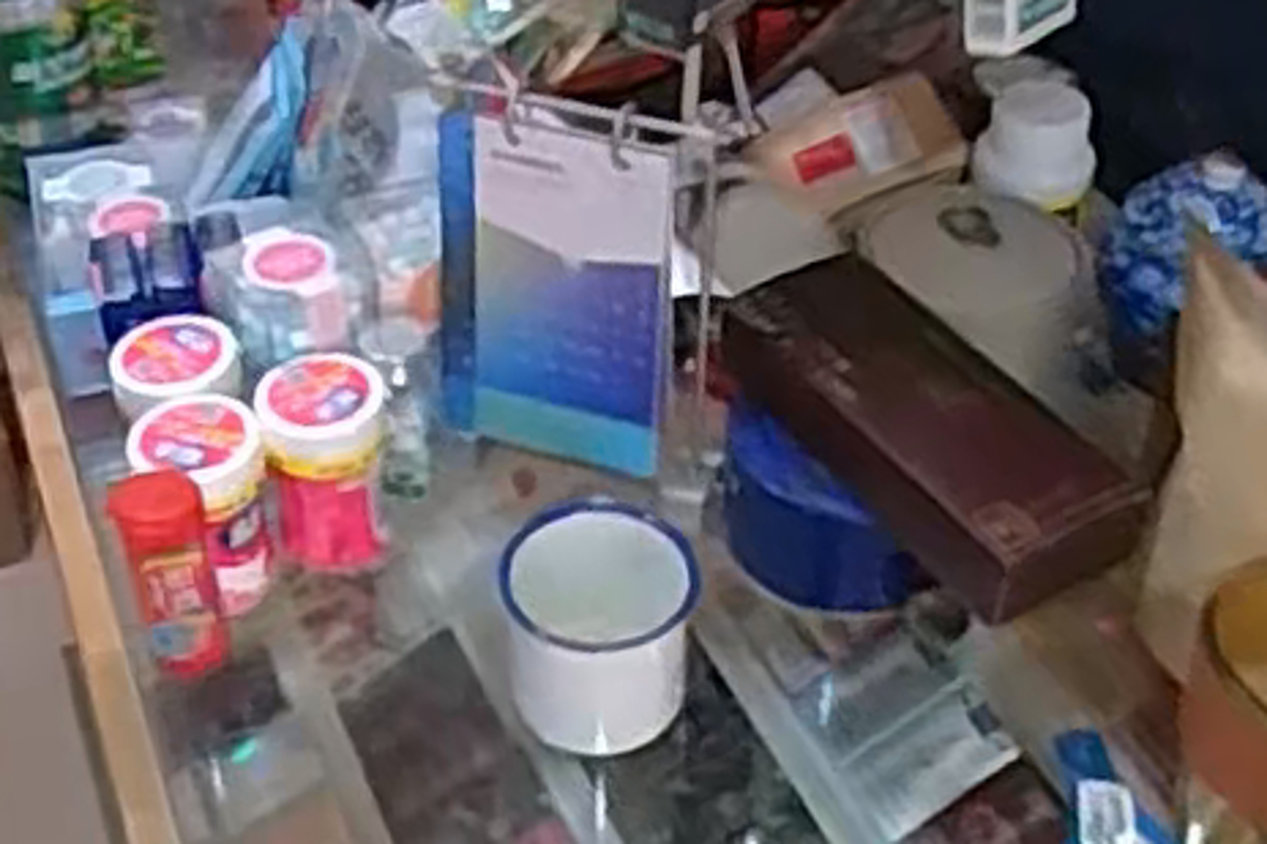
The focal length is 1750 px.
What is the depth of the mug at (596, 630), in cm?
69.6
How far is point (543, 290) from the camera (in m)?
0.747
